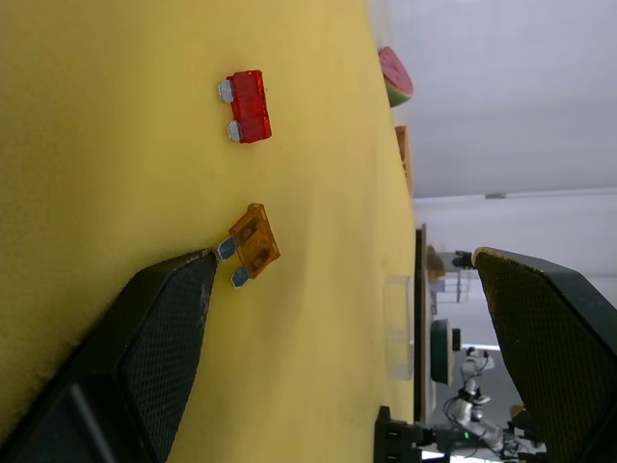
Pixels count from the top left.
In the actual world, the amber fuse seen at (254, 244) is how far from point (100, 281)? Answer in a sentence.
I get 5.0 centimetres.
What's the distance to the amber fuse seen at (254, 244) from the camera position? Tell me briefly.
Depth: 11.1 centimetres.
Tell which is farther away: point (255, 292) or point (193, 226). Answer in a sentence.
Point (255, 292) is more distant.
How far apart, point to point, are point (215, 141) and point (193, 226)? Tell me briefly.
roughly 2.6 centimetres
